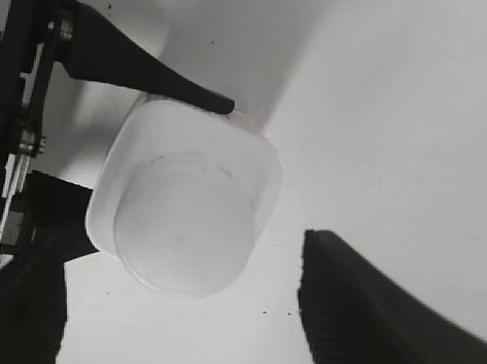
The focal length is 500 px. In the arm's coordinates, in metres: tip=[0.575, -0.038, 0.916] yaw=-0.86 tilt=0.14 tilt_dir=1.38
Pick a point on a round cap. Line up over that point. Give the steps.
Round cap: pixel (184, 225)
Spot straight below the gripper: (188, 240)
Offset right in the picture ≈ -0.002 m
Offset up in the picture ≈ 0.004 m
Picture right, in the arm's axes = (cos(yaw), sin(yaw)) = (cos(-0.86), sin(-0.86)) = (0.652, -0.758)
Picture up, in the arm's axes = (-sin(yaw), cos(yaw)) = (0.758, 0.652)
Move = offset right × picture right + offset up × picture up = -0.002 × (0.652, -0.758) + 0.004 × (0.758, 0.652) = (0.002, 0.004) m
Goal = tip + move = (0.575, -0.038) + (0.002, 0.004) = (0.577, -0.034) m
Length of the move = √(0.002² + 0.004²) = 0.004 m
Lined up to begin with (within 0.02 m)? 0.004 < 0.02, so yes
